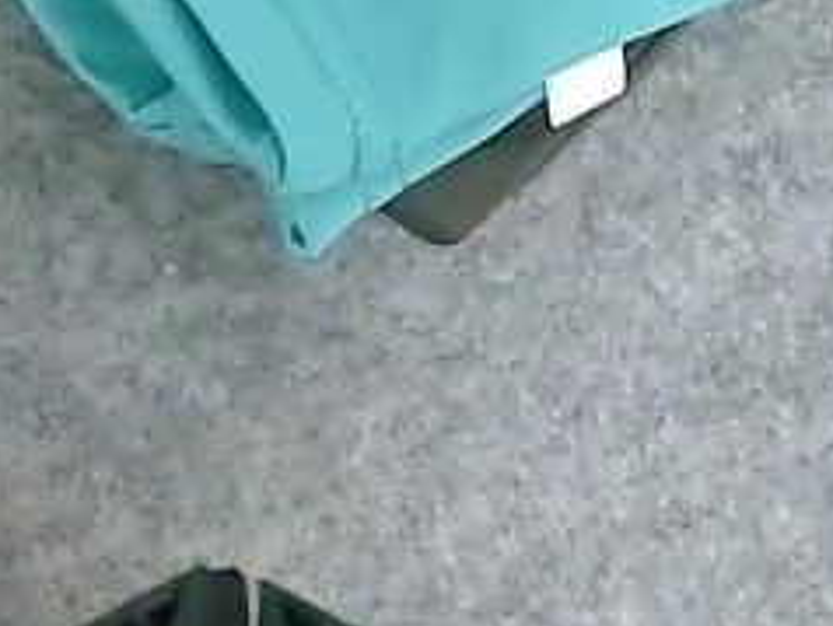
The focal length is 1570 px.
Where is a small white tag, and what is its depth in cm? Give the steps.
Position in the image: (586, 82)
Edges: (549, 104), (624, 66)
Apparent size = √((624 - 549)² + (104 - 66)²) = 84 px
Real size ≈ 1.3 cm
Depth = focal length · real size / apparent size = 1570 · 1.3 / 84 = 24.3 cm
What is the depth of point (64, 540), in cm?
25.8
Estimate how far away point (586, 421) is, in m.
0.28
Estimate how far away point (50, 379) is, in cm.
25.6
